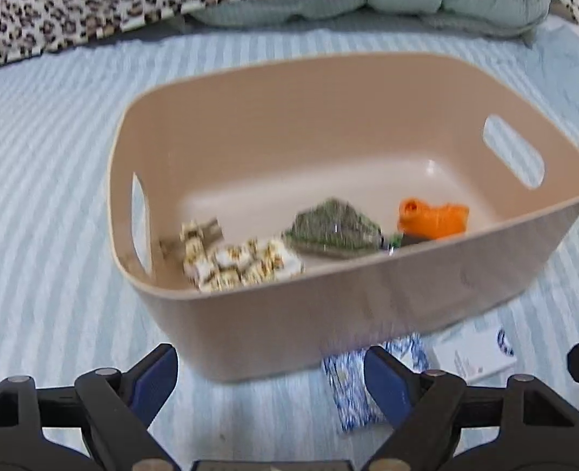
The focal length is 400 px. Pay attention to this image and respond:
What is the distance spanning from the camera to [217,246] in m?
0.312

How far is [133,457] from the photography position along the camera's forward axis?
59 mm

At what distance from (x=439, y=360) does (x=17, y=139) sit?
497 mm

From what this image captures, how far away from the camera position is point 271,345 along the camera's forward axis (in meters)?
0.194

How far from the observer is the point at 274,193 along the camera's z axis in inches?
13.78

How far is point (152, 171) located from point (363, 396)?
0.215m

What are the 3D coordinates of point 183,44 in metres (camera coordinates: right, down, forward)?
(-0.156, -0.290, 0.545)

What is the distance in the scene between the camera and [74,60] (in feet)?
1.736

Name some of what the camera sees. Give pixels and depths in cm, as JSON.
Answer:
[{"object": "blue-white packet", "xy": [352, 389], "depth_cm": 21.4}, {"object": "beige basket", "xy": [379, 313], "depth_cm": 19.6}, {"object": "white card", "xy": [477, 351], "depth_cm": 23.4}, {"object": "orange toy", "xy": [433, 218], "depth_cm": 29.8}, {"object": "patterned hair clip", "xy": [239, 261], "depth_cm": 27.7}, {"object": "green packet", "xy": [333, 229], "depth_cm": 29.0}]

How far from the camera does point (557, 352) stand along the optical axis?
245 mm

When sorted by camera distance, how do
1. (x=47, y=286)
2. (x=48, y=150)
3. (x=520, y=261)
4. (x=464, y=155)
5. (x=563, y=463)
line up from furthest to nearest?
(x=48, y=150) > (x=464, y=155) > (x=47, y=286) > (x=520, y=261) > (x=563, y=463)

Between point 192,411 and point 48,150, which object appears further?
point 48,150

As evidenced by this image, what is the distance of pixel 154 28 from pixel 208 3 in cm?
10.9

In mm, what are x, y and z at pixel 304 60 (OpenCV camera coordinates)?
(13, -137, 295)

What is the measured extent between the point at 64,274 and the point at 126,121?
5.16 inches

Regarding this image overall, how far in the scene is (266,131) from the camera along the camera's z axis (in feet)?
1.066

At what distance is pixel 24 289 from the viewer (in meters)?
0.270

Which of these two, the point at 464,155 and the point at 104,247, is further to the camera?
the point at 464,155
